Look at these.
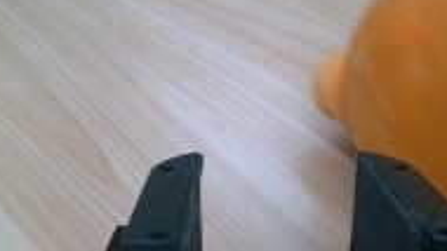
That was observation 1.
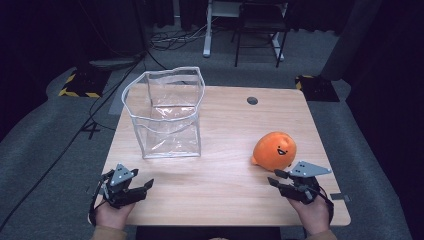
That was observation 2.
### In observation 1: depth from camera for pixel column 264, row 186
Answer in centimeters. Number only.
20.5

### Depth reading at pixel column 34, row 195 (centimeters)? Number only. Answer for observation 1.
20.3

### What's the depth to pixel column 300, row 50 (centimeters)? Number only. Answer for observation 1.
25.2

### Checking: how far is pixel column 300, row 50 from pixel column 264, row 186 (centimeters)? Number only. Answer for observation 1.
8.0

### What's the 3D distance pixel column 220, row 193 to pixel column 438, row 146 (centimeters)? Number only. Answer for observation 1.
9.4

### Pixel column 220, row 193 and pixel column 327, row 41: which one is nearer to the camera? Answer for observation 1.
pixel column 220, row 193

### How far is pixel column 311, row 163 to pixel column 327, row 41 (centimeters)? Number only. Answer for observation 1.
7.4

